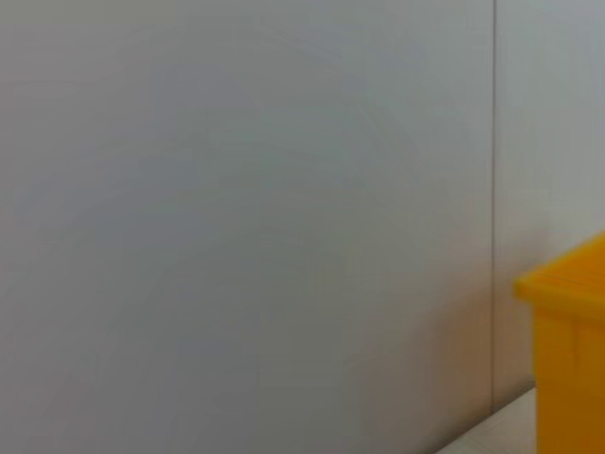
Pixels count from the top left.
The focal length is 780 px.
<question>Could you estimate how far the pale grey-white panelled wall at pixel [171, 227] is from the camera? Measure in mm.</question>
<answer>335 millimeters</answer>
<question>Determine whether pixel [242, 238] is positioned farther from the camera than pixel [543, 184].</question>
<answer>no</answer>
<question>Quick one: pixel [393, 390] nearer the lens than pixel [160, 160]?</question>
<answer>no</answer>
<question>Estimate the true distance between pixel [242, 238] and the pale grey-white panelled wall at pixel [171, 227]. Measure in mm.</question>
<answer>40 millimeters</answer>
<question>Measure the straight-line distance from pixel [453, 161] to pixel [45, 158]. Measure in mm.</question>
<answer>247 millimeters</answer>
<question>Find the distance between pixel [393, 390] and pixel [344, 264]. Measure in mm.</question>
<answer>94 millimeters</answer>
